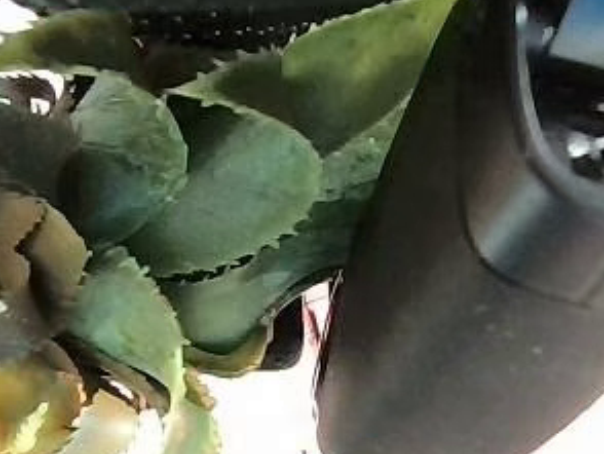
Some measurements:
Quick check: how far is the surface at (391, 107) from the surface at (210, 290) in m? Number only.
0.034

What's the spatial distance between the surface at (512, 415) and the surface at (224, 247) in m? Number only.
0.039

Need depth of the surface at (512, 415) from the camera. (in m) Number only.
0.069

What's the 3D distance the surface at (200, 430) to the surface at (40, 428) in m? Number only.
0.021

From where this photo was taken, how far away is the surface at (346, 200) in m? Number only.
0.076

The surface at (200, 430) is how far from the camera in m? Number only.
0.086

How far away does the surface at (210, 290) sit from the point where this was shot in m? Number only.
0.083

